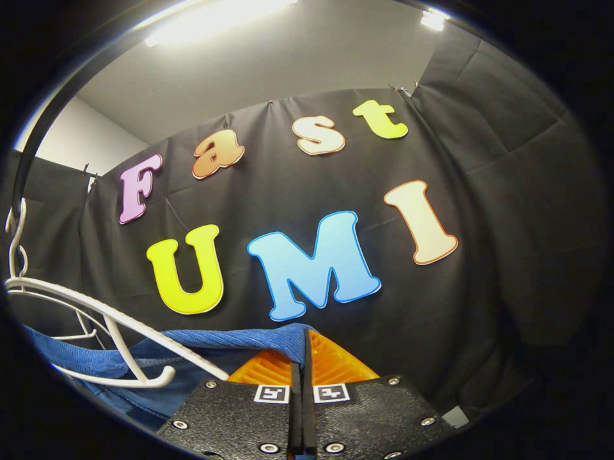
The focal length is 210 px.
Question: From the camera, how far is the point at (318, 324)? No need to be exact.
Answer: 20 in

Question: The point at (309, 142) vs the point at (432, 227): how much deeper into the scene is the first? No need to be exact.
Answer: 5 in

Question: For the point at (149, 314) and the point at (302, 374), how much farther from the camera is the first? No need to be exact.
Answer: 17 in

Question: How far does the point at (152, 275) lie from the point of view of this shot? No need to be exact.
Answer: 22 in

Question: How far away from the viewer does the point at (190, 195) sit? No need to be exact.
Answer: 26 in

